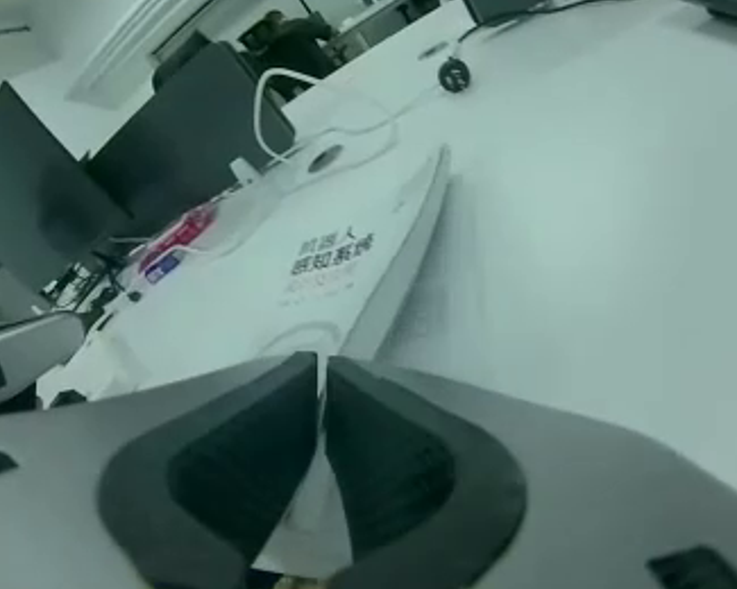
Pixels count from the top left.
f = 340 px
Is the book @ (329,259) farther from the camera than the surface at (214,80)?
nope
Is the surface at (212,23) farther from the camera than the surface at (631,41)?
yep
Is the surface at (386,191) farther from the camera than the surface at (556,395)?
yep
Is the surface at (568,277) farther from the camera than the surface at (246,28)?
nope
